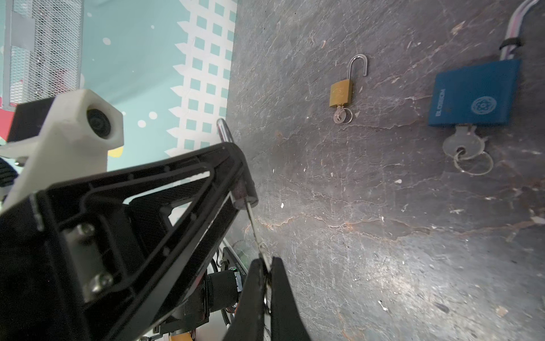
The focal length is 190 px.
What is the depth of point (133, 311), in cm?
6.5
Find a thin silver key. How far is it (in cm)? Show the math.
Pixel: (464, 141)
Edges: (463, 125), (463, 159)
Size in pixels = 159 - 125 = 34 px
True size ≈ 2.2 cm
Depth = focal length · true size / size in pixels = 190 · 2.2 / 34 = 12.3 cm
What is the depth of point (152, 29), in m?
0.542
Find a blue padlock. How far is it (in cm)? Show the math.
Pixel: (474, 91)
Edges: (474, 66), (475, 124)
Size in pixels = √((475 - 474)² + (124 - 66)²) = 58 px
True size ≈ 3.5 cm
Depth = focal length · true size / size in pixels = 190 · 3.5 / 58 = 11.5 cm
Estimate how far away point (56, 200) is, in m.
0.078
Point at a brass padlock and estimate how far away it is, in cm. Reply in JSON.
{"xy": [341, 89], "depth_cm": 21.2}
